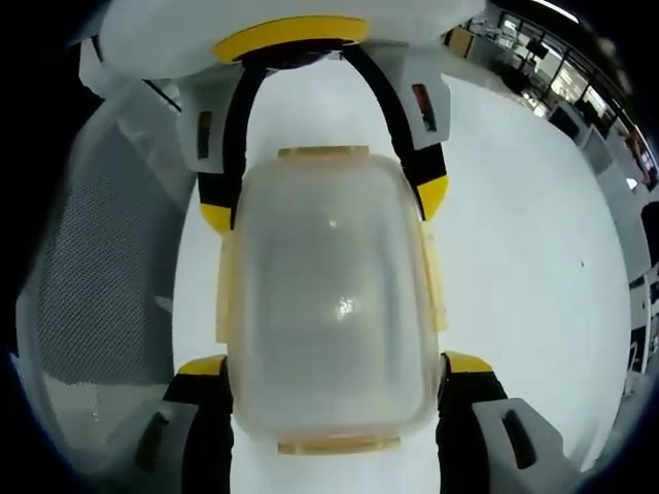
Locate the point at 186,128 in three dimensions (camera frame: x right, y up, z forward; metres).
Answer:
(-0.057, 0.049, 0.060)

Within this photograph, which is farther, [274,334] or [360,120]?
[360,120]

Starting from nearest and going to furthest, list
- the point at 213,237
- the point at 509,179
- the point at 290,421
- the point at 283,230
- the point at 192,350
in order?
the point at 290,421, the point at 283,230, the point at 192,350, the point at 213,237, the point at 509,179

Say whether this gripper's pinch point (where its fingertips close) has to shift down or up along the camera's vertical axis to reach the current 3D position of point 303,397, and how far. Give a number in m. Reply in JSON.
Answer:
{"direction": "down", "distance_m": 0.024}

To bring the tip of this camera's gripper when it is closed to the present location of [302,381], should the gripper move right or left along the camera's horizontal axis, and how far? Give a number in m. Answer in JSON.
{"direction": "left", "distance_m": 0.028}

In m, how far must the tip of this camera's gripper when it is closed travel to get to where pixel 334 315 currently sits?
0.024

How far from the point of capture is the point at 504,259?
0.190 m

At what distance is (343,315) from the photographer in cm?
12.0

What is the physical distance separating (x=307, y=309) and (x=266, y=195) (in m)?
0.077

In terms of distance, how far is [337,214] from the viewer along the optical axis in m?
0.138

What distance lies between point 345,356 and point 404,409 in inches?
2.02

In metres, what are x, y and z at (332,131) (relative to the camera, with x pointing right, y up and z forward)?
(-0.002, 0.154, 0.243)

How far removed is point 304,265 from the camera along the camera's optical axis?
128mm

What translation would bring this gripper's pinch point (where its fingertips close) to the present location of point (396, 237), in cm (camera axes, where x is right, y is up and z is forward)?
(3.0, 6.6, 0.9)

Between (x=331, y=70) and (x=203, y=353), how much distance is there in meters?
0.489

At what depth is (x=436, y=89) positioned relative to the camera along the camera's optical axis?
0.193 feet

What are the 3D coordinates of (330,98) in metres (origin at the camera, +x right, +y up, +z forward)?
(-0.005, 0.237, 0.272)

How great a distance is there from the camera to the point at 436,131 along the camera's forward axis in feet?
0.239

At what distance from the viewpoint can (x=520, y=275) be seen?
7.23 inches

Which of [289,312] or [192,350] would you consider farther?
[192,350]

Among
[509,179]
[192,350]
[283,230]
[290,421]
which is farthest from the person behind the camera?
[509,179]

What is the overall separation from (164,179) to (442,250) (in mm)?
314

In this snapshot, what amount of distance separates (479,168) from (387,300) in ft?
0.805

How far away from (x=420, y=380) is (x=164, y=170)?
0.317 m

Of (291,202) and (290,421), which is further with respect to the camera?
(291,202)

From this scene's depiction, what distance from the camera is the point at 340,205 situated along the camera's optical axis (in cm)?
13.9

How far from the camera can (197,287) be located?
0.179m
